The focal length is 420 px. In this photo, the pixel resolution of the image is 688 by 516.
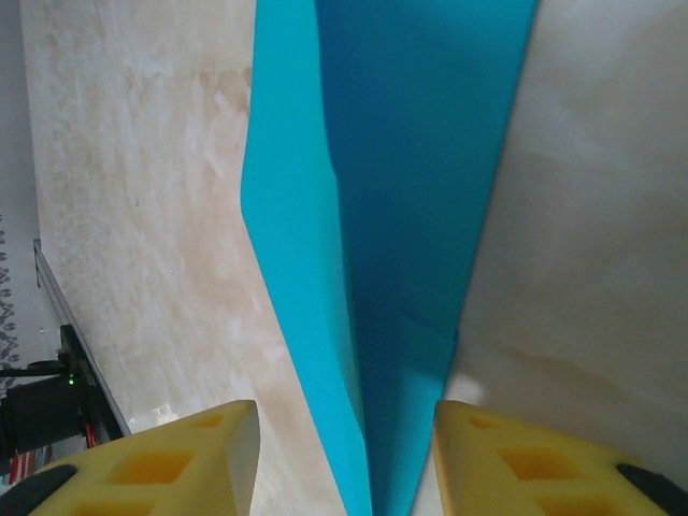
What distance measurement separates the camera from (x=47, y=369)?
447 mm

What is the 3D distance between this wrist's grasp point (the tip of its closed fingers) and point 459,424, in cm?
2.6

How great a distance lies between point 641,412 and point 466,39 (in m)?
0.08

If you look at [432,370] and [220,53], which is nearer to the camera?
[432,370]

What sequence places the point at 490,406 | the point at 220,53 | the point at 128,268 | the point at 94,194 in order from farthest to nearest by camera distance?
1. the point at 94,194
2. the point at 128,268
3. the point at 220,53
4. the point at 490,406

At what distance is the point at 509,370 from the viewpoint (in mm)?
89

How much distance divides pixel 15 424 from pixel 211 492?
42.6cm

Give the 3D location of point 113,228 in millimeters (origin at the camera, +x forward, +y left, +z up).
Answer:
(299, 164, 24)

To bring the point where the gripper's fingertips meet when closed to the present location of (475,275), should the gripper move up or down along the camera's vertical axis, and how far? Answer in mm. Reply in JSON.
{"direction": "up", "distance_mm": 32}

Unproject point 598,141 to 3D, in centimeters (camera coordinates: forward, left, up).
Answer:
(7.2, -4.3, 2.1)

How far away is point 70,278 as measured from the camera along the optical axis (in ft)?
1.45

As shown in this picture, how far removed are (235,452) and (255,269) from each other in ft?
0.31

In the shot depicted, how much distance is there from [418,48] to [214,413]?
8.8 centimetres

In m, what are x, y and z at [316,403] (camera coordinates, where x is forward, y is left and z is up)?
(0.143, 0.009, -0.048)

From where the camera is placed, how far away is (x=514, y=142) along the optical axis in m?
0.08

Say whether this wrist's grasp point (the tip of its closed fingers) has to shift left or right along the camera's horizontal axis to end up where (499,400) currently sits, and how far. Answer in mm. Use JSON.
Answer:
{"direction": "right", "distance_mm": 33}

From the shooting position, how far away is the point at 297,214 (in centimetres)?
13.6

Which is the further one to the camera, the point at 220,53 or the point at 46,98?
the point at 46,98

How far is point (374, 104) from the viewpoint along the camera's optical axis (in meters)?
0.10

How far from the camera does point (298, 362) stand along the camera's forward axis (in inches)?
5.80

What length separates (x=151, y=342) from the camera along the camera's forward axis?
268 millimetres

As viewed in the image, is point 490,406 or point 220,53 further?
point 220,53

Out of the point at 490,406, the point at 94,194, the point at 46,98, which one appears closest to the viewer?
the point at 490,406

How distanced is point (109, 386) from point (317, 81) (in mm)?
363

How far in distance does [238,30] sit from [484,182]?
11.2 centimetres

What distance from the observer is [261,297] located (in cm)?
16.0

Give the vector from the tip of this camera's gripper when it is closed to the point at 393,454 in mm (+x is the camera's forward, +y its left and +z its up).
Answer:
(21, -13, -17)
